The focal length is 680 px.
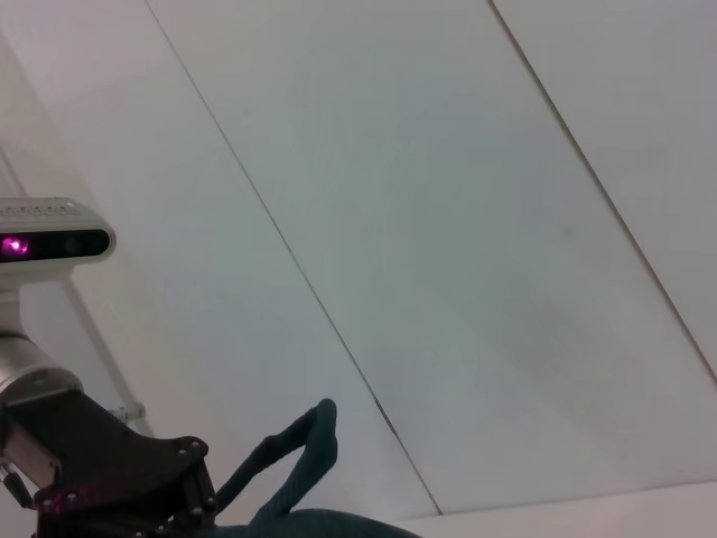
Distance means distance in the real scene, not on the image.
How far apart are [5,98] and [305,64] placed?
0.964m

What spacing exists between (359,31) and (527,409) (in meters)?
0.359

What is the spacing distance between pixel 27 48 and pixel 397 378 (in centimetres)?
78.0

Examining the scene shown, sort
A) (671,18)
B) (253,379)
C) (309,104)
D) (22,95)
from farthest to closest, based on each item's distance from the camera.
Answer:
(22,95) > (253,379) > (309,104) > (671,18)

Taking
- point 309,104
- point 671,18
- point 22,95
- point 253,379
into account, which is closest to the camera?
point 671,18

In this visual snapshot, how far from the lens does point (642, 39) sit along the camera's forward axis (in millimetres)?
420

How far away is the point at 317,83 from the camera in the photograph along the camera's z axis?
636 mm

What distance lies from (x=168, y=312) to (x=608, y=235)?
72.8cm

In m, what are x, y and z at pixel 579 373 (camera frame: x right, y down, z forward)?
(0.173, 0.082, 0.551)

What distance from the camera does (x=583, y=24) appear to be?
1.448 ft

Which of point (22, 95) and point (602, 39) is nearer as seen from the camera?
point (602, 39)

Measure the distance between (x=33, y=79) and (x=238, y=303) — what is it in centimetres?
52.1

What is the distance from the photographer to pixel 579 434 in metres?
0.574

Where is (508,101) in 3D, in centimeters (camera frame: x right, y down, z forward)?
(10.5, -12.6, 50.3)

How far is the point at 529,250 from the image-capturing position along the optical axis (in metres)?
0.539

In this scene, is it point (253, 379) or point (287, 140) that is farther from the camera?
point (253, 379)

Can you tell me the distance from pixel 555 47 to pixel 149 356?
900mm

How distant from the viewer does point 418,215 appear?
1.996 feet

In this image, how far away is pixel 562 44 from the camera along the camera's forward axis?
45.6 centimetres

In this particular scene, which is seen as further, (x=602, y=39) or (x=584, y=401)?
(x=584, y=401)

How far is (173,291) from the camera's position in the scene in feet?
3.267

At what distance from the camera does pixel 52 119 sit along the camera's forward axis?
41.94 inches

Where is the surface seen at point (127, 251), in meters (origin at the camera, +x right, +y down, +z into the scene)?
(-0.367, -0.032, 1.049)
